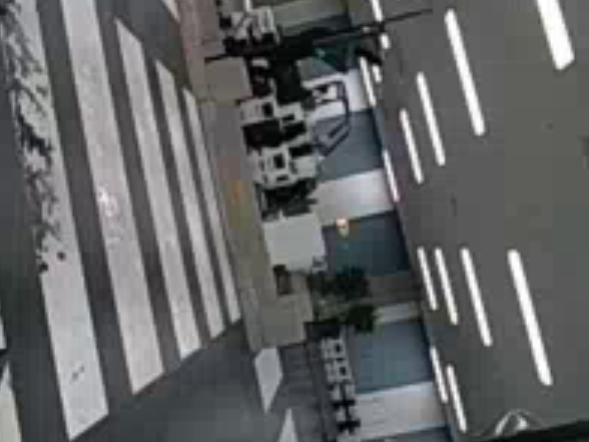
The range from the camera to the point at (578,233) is 4.61 meters.
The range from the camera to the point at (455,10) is 6.34 meters.
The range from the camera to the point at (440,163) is 9.06 meters.
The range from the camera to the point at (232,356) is 5.61 meters.
